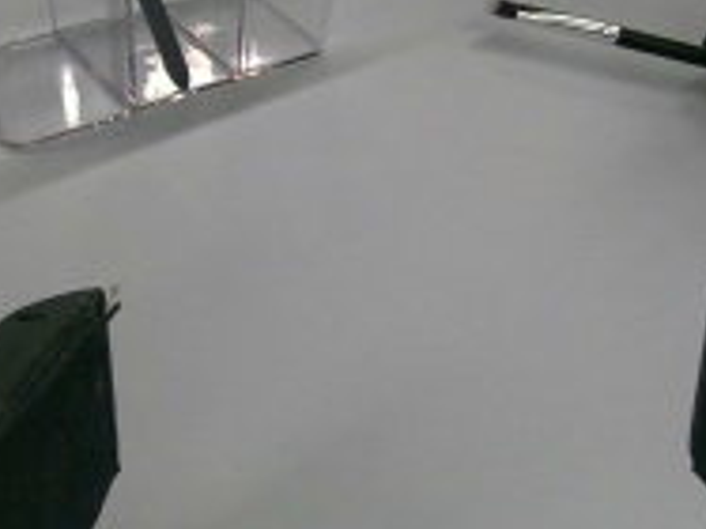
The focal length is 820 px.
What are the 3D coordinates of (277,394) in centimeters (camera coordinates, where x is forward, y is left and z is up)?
(20.4, 1.9, -3.3)

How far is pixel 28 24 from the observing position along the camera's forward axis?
226 mm

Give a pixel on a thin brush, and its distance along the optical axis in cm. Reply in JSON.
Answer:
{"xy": [571, 20], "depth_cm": 34.6}

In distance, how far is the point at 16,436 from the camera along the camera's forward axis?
6.9 centimetres

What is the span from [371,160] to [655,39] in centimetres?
14.1

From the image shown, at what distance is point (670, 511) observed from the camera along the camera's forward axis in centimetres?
19.6

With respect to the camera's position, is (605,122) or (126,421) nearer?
(126,421)

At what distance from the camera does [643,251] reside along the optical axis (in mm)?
262

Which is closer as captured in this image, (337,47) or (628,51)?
(337,47)

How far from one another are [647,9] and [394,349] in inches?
9.72

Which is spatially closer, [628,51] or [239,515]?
[239,515]

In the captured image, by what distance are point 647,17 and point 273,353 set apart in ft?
0.86

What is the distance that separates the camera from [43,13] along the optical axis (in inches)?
8.92

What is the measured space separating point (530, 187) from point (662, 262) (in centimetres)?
4.8

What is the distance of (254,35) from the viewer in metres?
0.28

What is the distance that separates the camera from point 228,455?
0.620ft

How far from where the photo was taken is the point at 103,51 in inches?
9.77

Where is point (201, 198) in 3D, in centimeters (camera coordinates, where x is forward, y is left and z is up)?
(25.0, 4.6, 2.0)
